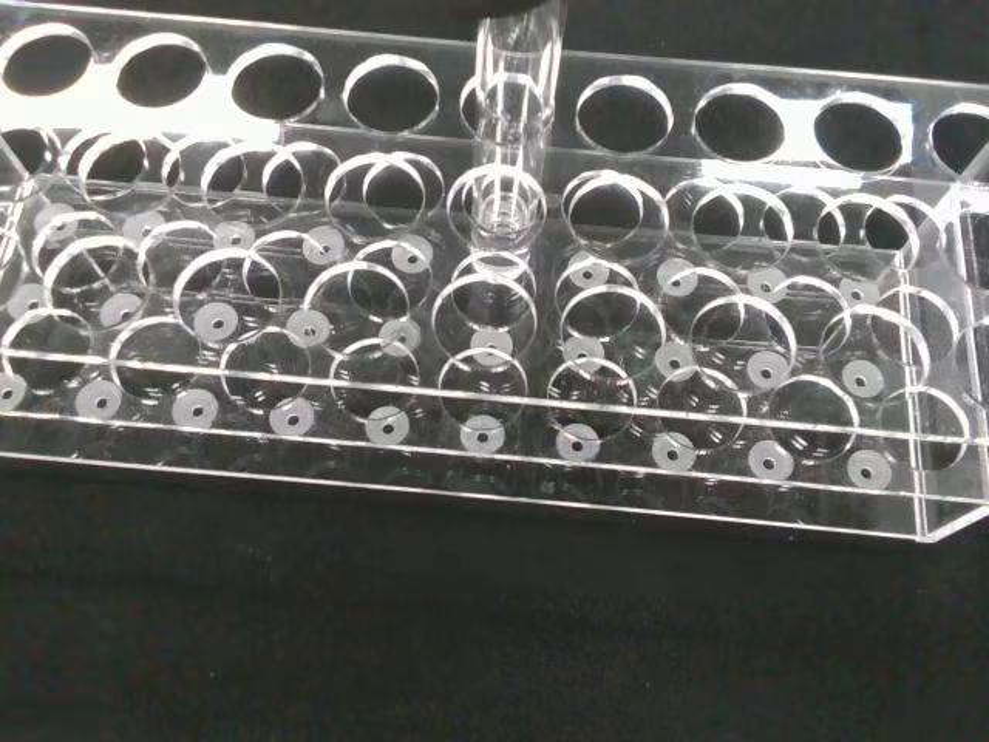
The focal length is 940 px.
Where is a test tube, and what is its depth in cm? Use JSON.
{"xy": [510, 141], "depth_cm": 19.1}
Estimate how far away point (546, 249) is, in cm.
20.3
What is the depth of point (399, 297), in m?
0.21
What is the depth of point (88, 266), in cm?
21.7
